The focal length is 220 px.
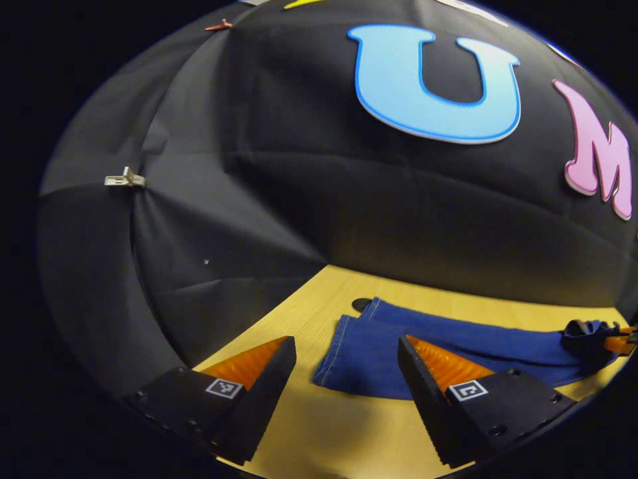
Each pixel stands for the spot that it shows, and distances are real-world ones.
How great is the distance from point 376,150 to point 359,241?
210mm

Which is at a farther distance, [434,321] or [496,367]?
[434,321]

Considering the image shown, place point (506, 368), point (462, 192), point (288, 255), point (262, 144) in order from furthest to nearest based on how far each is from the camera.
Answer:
1. point (288, 255)
2. point (262, 144)
3. point (462, 192)
4. point (506, 368)

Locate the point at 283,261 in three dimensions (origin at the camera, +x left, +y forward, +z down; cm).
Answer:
(9.1, 53.1, 6.3)

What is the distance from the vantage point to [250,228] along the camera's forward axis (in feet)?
1.66

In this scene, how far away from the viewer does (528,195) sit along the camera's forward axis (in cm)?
21.7

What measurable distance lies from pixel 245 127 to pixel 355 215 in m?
0.33

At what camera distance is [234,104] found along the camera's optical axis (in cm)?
37.9

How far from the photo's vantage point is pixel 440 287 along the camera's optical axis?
1.322 ft

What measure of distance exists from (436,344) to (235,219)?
509 mm

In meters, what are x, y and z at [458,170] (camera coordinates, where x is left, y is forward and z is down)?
(-0.215, 0.267, -0.127)

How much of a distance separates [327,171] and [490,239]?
0.33 metres

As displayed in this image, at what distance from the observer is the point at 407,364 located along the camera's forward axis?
10.8 cm

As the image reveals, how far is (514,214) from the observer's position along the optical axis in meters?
0.25

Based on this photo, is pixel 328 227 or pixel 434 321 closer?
pixel 434 321

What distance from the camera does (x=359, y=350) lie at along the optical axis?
248mm

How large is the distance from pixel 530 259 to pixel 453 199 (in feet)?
0.75

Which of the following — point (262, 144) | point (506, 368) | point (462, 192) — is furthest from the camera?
point (262, 144)

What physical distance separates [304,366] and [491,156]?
1.436 feet

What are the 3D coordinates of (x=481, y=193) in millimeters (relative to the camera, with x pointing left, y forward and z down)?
(-260, 264, -89)

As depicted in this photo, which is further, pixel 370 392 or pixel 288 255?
pixel 288 255

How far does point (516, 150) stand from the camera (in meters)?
0.20

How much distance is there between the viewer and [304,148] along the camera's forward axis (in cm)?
36.5
